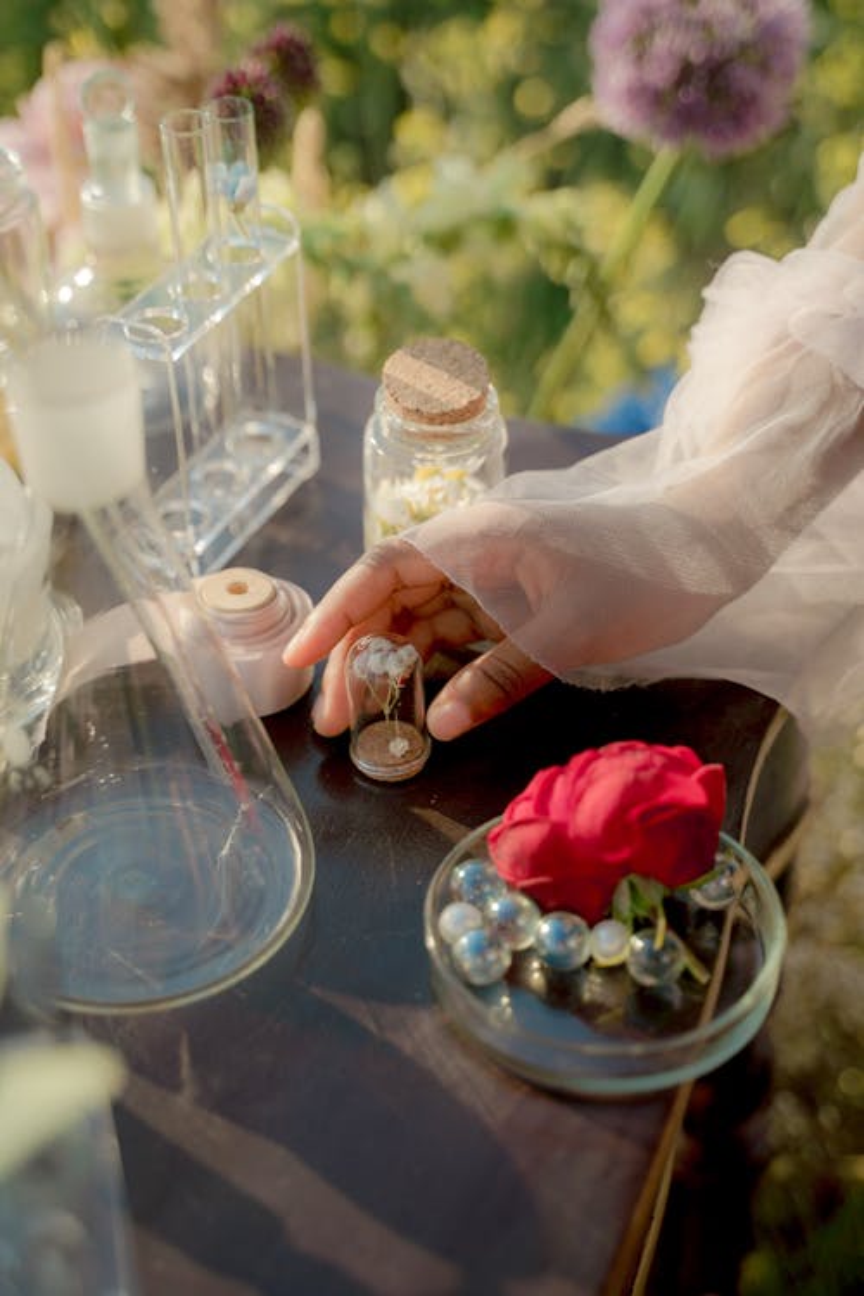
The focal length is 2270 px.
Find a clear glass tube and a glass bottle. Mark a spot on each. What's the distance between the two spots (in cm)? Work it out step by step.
Clear glass tube: pixel (190, 203), depth: about 87.8 cm
Glass bottle: pixel (111, 206), depth: about 90.0 cm
Difference across the image: about 3.4 cm
Depth difference = 90.0 - 87.8 = 2.2 cm
Straight-line distance = sqrt(difference across the image^2 + depth difference^2) = sqrt(3.4^2 + 2.2^2) = 4.0 cm
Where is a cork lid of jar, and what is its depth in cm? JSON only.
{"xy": [436, 381], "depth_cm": 82.7}
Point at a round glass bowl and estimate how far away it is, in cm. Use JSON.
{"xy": [610, 1003], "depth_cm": 69.9}
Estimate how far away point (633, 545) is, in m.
0.793
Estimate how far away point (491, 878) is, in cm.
71.9
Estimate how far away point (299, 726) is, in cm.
80.4
